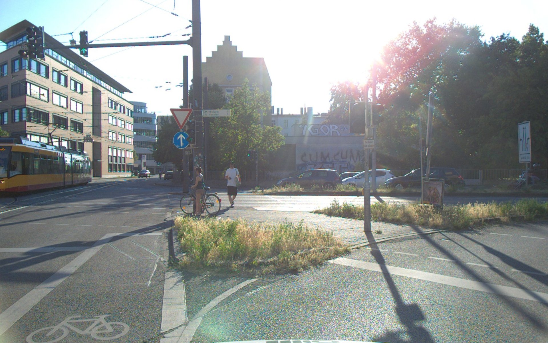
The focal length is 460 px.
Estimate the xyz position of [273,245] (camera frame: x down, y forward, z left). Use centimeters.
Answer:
(132, 830, 9)

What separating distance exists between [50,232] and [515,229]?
1195 centimetres

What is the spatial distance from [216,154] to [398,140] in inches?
690

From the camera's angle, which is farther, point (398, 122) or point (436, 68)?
point (436, 68)

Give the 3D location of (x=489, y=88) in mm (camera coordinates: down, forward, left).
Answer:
(-6880, 41454, -19017)

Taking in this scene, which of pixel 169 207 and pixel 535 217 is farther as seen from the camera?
pixel 169 207

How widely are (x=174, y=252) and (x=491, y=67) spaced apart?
50.1 m

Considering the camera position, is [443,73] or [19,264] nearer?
[19,264]

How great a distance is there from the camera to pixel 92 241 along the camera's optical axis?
10.1 metres

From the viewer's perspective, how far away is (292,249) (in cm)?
830

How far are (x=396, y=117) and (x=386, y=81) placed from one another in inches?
975

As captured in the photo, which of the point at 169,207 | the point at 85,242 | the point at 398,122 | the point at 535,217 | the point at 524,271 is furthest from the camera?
the point at 398,122

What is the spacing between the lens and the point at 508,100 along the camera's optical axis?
127 feet

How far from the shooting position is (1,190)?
26.2 metres

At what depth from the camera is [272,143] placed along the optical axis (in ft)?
151

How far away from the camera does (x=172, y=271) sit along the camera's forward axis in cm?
711

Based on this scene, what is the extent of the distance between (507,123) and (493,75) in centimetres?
534

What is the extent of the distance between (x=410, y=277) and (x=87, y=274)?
4.77 meters

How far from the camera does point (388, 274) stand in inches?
275

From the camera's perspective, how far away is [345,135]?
173ft

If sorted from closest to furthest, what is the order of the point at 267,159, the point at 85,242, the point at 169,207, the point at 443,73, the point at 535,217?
1. the point at 85,242
2. the point at 535,217
3. the point at 169,207
4. the point at 267,159
5. the point at 443,73

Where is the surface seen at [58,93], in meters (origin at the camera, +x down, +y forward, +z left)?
(-11.96, 76.64, 36.50)

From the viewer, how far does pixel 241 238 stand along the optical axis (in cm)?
785
